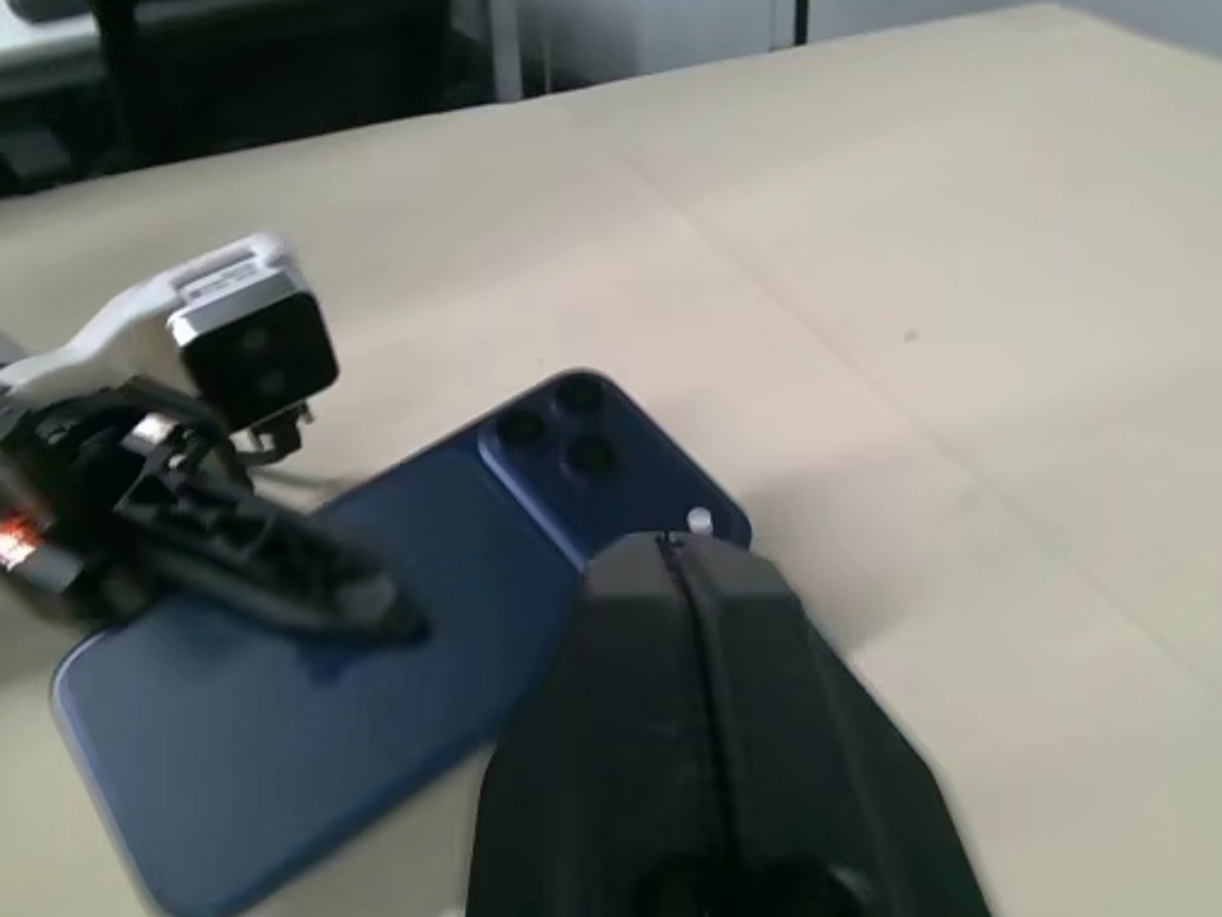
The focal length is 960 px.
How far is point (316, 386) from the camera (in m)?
0.262
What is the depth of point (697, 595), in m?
0.077
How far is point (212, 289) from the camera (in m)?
0.244
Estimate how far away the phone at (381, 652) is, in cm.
21.0
